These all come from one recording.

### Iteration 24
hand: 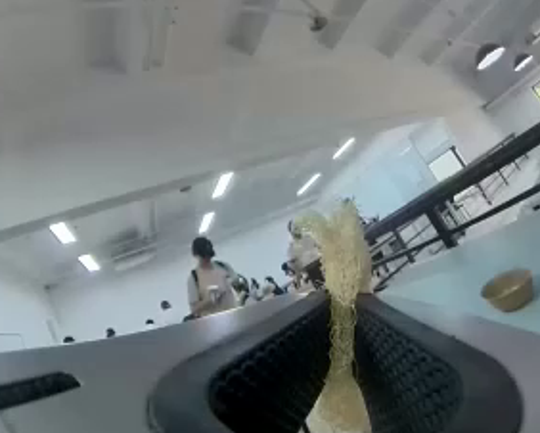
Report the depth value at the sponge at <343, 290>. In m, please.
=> 0.11 m.

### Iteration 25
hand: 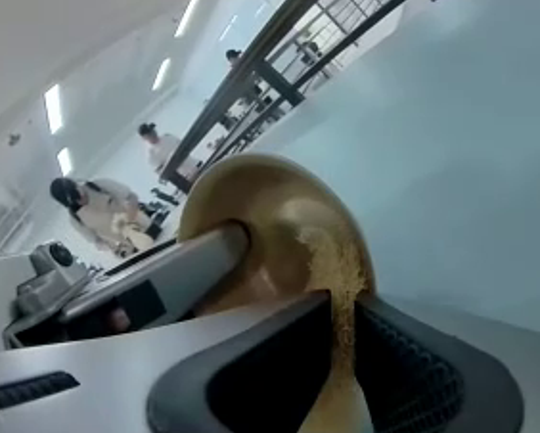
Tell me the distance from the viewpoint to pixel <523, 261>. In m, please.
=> 0.11 m.
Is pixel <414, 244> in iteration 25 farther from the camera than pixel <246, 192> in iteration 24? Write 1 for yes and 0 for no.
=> 0

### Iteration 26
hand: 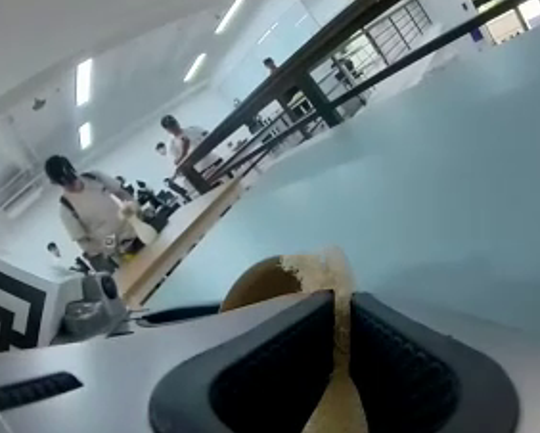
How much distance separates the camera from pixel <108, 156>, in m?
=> 5.33 m.
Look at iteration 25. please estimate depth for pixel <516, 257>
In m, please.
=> 0.11 m.
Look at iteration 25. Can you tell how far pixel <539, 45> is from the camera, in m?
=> 0.15 m.
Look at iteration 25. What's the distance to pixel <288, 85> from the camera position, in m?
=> 1.12 m.
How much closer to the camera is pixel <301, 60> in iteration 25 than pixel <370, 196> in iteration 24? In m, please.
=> 1.82 m.
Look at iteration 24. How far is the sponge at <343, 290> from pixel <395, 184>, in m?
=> 6.13 m.
